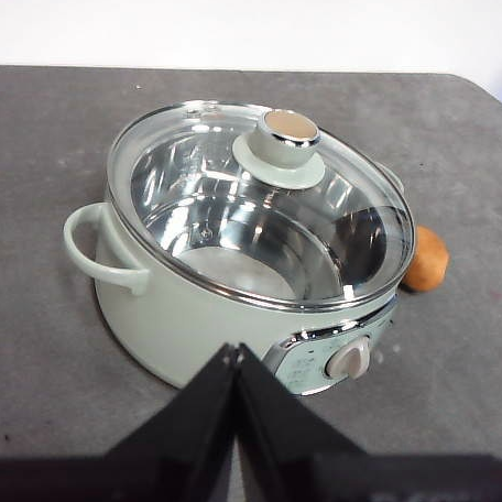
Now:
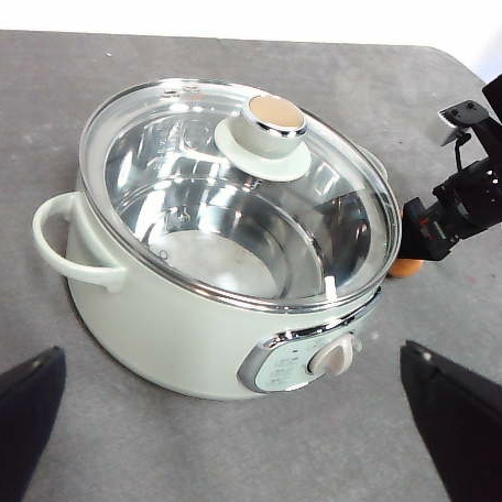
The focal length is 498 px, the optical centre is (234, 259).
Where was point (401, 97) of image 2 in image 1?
[421, 121]
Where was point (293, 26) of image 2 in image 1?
[313, 58]
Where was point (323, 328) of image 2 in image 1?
[338, 329]
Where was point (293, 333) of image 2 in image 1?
[309, 332]
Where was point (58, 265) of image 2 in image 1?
[87, 267]
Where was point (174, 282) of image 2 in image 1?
[195, 283]
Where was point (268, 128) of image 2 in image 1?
[282, 139]
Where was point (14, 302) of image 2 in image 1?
[46, 311]
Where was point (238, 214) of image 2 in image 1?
[257, 229]
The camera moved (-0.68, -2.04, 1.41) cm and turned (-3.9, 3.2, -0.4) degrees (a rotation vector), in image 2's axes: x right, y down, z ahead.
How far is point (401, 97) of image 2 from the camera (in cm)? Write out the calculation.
In image 1: (421, 121)
Lens distortion: small
Without the rotation = (421, 121) rotated by (3.9, -3.2, 0.4) degrees = (395, 88)
Disparity in y = 88 − 97 = -9 px, too small to triangulate
Depth by eye ≈ 85.6 cm
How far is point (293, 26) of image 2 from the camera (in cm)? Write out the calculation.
In image 1: (313, 58)
Lens distortion: small
Without the rotation = (313, 58) rotated by (3.9, -3.2, 0.4) degrees = (288, 20)
Disparity in y = 20 − 26 = -6 px, too small to triangulate
Depth by eye ≈ 87.3 cm
